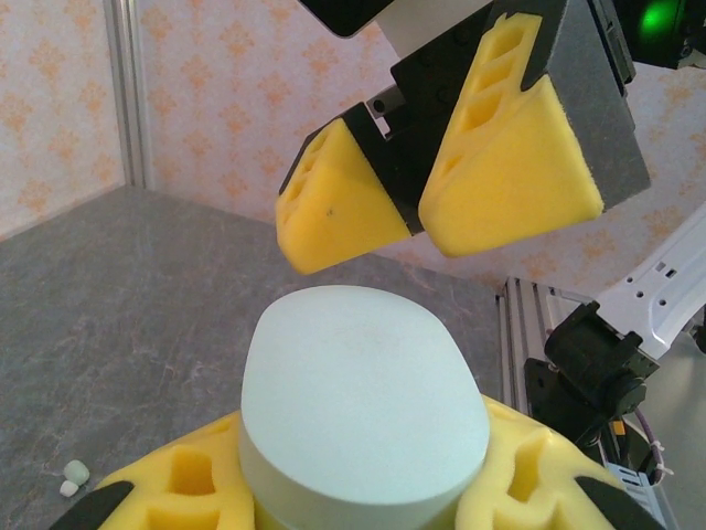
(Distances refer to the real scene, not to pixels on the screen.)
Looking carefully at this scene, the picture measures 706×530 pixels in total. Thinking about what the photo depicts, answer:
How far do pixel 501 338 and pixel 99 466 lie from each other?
1.629 ft

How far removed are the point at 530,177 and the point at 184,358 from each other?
0.47m

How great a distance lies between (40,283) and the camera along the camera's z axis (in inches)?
21.54

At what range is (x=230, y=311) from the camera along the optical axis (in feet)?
1.84

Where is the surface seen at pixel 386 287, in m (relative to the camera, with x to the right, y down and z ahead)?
(0.060, 0.033, 0.666)

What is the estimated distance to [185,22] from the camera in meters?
0.69

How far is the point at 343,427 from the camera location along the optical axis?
60mm

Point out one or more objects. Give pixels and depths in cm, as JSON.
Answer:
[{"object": "small pale earbud", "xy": [73, 477], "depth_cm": 34.6}, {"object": "case", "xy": [364, 387], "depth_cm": 6.7}]

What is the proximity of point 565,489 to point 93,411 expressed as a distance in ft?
1.49

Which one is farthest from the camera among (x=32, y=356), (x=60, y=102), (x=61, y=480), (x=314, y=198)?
(x=60, y=102)

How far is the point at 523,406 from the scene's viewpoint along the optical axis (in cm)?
50.3

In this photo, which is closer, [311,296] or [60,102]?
[311,296]

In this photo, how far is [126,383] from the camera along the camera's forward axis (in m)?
0.44

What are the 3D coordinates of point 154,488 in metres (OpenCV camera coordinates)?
(-0.028, 0.032, 0.062)

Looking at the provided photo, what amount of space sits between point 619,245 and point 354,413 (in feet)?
2.48

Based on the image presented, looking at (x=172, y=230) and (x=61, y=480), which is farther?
(x=172, y=230)

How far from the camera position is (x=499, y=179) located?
0.302 ft

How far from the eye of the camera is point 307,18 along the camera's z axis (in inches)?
25.28
